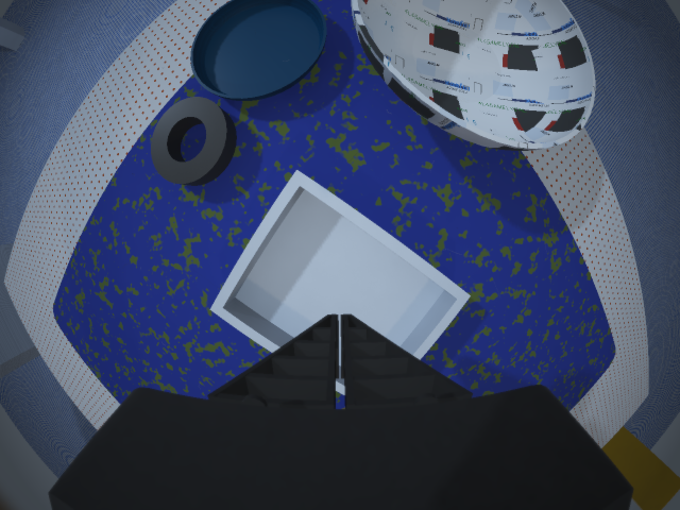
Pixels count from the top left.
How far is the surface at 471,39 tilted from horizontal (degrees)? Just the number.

0

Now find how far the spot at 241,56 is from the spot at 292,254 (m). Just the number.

0.15

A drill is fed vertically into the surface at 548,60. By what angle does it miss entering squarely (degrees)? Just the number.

52

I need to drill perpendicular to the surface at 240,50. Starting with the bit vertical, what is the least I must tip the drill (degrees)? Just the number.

0

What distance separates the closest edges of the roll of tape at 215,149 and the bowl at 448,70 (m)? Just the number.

0.10

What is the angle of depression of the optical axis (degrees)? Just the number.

81

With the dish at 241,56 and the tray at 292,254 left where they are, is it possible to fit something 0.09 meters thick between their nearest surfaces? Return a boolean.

False

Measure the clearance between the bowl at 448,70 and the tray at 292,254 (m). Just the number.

0.06

